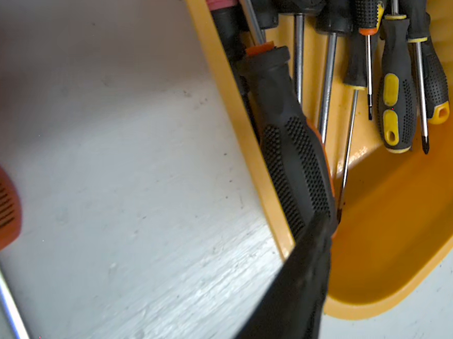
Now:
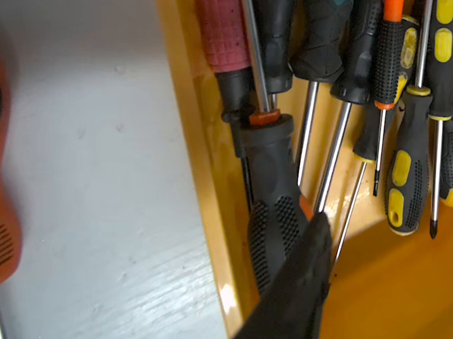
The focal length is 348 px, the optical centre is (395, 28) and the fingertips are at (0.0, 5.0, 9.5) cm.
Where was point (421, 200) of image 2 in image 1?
[412, 118]
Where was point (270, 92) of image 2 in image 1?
[261, 27]
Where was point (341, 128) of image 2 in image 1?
[330, 60]
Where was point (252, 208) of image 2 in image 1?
[261, 136]
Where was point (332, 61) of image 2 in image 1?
out of view
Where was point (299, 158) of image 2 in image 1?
[297, 91]
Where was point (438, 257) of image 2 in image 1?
[431, 172]
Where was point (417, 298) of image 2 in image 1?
[422, 202]
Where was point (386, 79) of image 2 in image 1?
[367, 5]
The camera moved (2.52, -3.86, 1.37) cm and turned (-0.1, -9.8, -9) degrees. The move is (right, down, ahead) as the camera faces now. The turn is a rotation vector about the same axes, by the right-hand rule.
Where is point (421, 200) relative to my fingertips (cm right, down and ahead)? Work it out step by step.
Match in image 1: (412, 118)
Lens distortion: small
With the camera's turn undone = (412, 118) rotated by (0.1, 9.8, 9) degrees = (458, 125)
Disparity in y = 125 - 200 = -75 px
Pixels from centre = 125 - 28 = 97 px
Depth = (focal length * move down - pixels from centre * move ahead) / disparity = (348 * (-3.86) - 97 * 1.37) / (-75) = (-1343.28 - 132.89) / (-75) = -1476.17 / (-75) = 19.7 cm
Right of the camera ~ 1.5 cm
Down from the camera ~ 9.1 cm
From the fingertips = (right, down, depth) - fingertips = (1.5, 9.1, 19.7) - (0.0, 5.0, 9.5) = (1.5, 4.1, 10.2) cm
Between the fingers? no
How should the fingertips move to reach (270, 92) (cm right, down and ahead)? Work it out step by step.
Match in image 1: (261, 27)
Lens distortion: small
With the camera's turn undone = (261, 27) rotated by (0.1, 9.8, 9) degrees = (327, 11)
Disparity in y = 11 - 92 = -81 px
Pixels from centre = 11 - 28 = -17 px
Depth = (focal length * move down - pixels from centre * move ahead) / disparity = (348 * (-3.86) - (-17) * 1.37) / (-81) = (-1343.28 - (-23.29)) / (-81) = -1319.99 / (-81) = 16.3 cm
Right of the camera ~ -5.9 cm
Down from the camera ~ 2.8 cm
From the fingertips = (right, down, depth) - fingertips = (-5.9, 2.8, 16.3) - (0.0, 5.0, 9.5) = (-5.9, -2.2, 6.8) cm
Between the fingers? no
